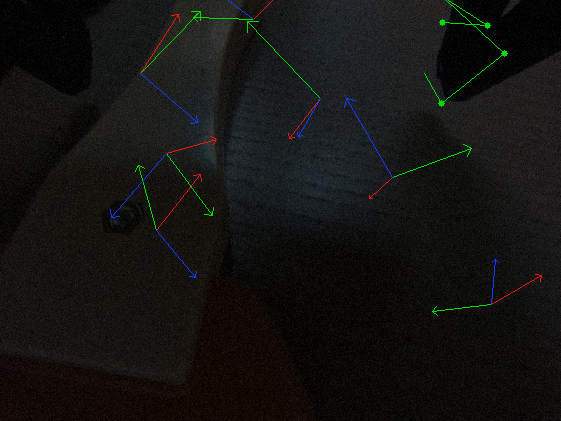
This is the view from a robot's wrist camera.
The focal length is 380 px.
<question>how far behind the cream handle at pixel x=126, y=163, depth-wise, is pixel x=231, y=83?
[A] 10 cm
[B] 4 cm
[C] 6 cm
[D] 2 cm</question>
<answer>B</answer>
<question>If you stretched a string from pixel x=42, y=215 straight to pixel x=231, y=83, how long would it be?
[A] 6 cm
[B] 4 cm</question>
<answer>A</answer>
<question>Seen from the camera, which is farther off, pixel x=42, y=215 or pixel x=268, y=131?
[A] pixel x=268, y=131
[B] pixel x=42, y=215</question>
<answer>A</answer>
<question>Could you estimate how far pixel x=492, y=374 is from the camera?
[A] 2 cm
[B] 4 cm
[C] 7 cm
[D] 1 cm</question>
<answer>C</answer>
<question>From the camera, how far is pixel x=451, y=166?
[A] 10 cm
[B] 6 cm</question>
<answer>A</answer>
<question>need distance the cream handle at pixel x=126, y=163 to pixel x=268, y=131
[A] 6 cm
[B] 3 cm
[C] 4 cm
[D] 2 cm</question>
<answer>C</answer>
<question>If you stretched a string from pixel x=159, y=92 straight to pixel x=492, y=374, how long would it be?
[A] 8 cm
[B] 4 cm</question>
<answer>A</answer>
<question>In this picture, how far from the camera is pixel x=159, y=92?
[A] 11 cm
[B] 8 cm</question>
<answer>B</answer>
